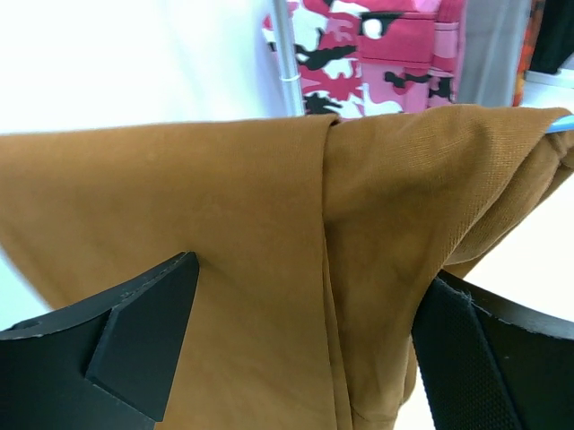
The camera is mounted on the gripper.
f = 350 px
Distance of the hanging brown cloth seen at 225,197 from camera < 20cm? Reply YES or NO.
YES

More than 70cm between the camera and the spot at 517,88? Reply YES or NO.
NO

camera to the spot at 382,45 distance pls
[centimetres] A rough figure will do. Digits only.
45

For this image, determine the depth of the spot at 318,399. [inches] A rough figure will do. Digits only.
6

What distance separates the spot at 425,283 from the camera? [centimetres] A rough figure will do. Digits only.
11

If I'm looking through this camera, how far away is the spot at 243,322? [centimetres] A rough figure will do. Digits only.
15

